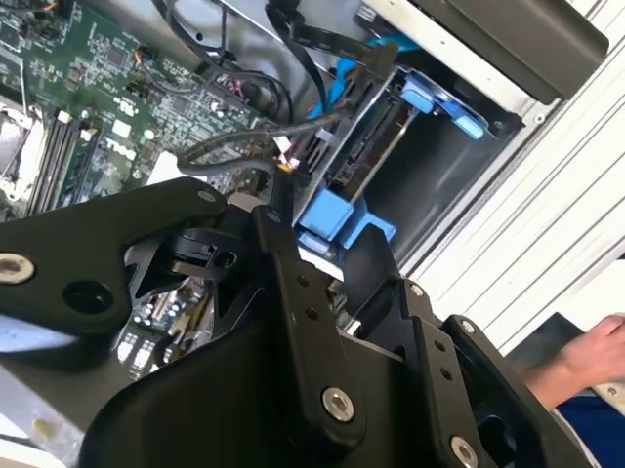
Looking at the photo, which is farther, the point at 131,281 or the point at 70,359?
the point at 131,281

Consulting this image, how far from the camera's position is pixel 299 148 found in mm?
286

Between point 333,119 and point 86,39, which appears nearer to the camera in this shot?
point 333,119

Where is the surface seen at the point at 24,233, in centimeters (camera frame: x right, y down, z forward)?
(-5.2, 0.0, 6.9)

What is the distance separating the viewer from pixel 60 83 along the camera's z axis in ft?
1.050

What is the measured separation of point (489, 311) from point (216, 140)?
1.280 ft

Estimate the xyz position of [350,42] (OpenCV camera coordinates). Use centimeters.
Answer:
(1.5, -7.4, 15.0)

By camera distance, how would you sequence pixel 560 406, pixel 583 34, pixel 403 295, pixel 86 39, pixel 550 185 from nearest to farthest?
pixel 403 295, pixel 583 34, pixel 86 39, pixel 550 185, pixel 560 406

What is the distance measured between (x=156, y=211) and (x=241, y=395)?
0.162 feet

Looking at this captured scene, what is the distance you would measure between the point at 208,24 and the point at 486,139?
0.774 feet

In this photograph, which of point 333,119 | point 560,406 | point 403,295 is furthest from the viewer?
point 560,406

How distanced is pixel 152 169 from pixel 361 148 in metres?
0.224

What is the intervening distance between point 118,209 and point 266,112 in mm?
269

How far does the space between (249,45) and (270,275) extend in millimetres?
280

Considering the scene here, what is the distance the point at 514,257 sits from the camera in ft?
1.379

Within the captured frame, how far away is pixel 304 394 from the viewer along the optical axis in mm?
64

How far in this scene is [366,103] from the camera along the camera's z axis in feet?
0.679

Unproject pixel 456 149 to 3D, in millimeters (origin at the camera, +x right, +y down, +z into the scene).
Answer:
(93, -53, 248)

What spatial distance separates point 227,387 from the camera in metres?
0.068

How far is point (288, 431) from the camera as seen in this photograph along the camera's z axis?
2.51 inches

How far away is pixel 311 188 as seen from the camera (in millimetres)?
234

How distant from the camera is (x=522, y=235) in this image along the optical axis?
40.5 centimetres

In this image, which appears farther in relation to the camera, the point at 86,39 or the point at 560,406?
the point at 560,406
